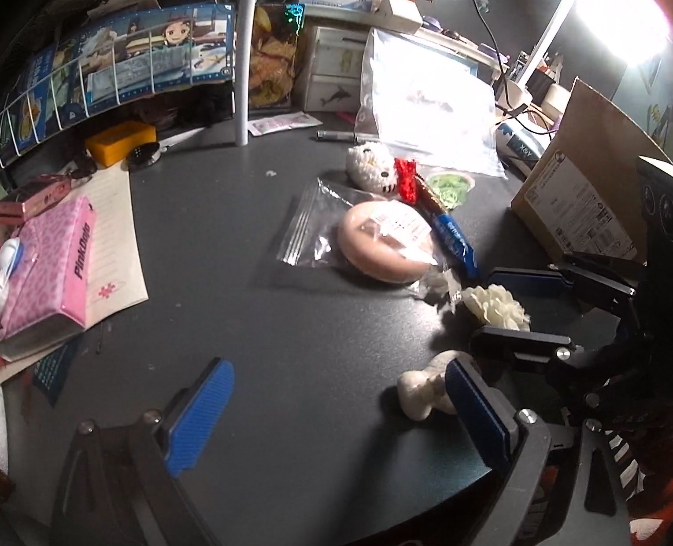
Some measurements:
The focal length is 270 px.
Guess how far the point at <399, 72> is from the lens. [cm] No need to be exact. around 24 cm
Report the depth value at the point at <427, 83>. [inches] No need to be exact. around 10 in
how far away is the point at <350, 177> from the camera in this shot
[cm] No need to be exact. around 21 cm
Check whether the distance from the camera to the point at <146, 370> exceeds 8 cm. yep
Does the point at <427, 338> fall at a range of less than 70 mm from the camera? nope
